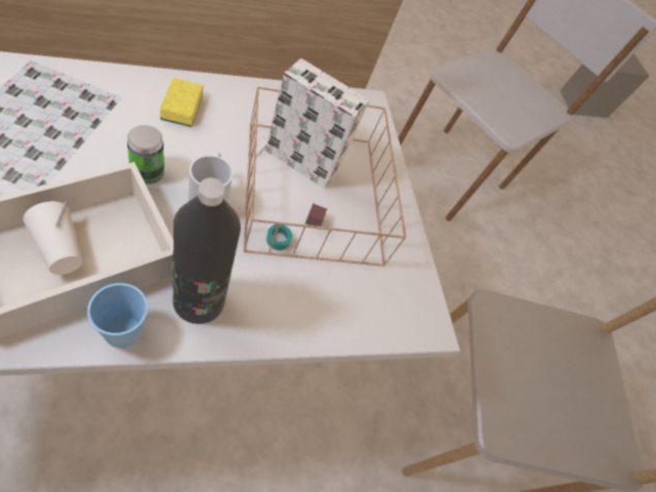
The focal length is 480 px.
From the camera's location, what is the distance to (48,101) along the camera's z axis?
949 millimetres

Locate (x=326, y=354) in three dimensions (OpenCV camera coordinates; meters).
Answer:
(-0.003, 0.185, 0.831)

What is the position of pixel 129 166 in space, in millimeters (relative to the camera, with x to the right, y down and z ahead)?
(-348, -139, 832)

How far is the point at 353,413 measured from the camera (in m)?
1.537

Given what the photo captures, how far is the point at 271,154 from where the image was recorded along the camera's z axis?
1033mm

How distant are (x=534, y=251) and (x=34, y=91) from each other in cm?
191.4

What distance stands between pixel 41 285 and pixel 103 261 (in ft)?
0.326

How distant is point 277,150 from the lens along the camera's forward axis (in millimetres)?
1015

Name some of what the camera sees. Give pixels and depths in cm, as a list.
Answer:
- cup (54, 238): 73.3 cm

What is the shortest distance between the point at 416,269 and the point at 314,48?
25.94 inches

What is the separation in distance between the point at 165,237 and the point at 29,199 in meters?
0.230

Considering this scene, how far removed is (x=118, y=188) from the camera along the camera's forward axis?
856 mm

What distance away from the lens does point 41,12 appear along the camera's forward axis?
41.63 inches

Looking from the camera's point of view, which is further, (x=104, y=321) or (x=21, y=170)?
(x=21, y=170)

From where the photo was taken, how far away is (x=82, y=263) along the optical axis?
2.594 ft

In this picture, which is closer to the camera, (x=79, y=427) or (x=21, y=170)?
(x=21, y=170)

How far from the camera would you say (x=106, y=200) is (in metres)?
0.865

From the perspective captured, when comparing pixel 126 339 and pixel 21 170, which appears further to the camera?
pixel 21 170
